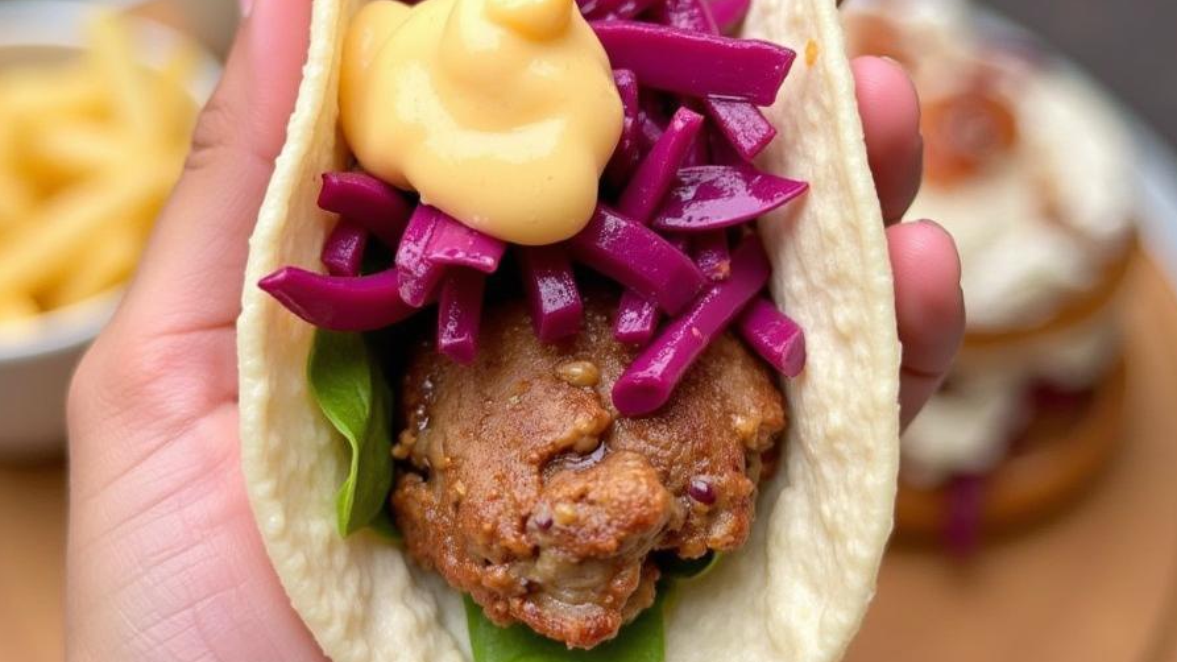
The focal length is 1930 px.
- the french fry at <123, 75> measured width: 0.9 cm
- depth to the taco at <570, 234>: 25.7 cm
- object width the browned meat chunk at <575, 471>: 5.2 cm
